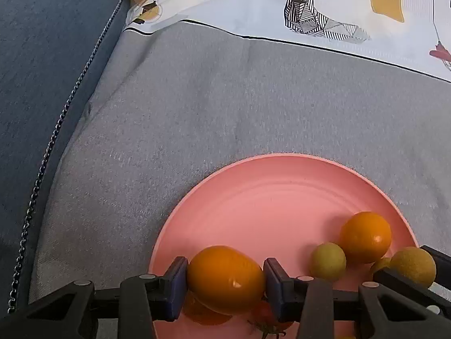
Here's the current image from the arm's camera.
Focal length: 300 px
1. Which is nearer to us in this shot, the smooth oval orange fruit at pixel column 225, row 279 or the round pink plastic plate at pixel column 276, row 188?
The smooth oval orange fruit.
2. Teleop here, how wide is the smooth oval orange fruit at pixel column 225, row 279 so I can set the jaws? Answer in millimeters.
~37 millimeters.
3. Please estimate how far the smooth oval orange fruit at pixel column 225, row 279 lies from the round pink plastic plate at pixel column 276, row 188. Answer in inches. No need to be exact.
~5 inches.
